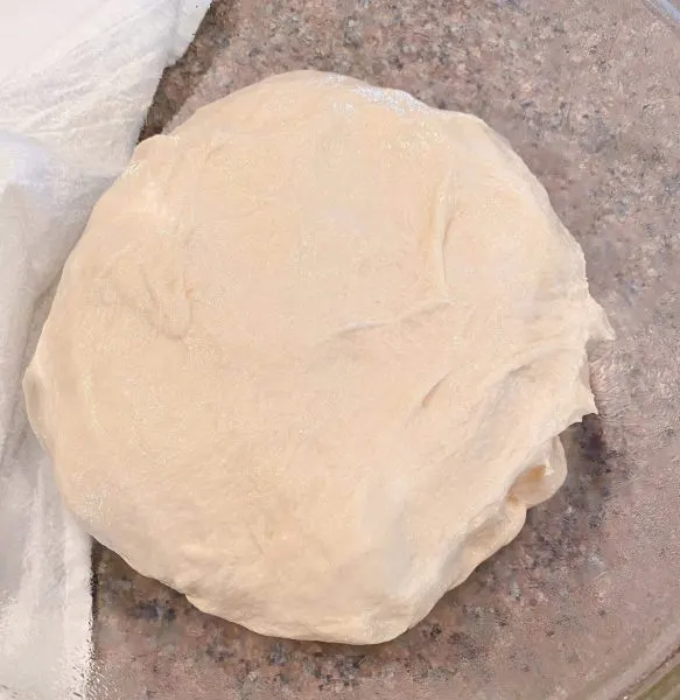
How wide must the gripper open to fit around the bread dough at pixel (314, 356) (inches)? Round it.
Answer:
Around 8 inches, I'd say.
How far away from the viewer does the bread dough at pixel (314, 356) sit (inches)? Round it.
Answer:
It's about 15 inches away.
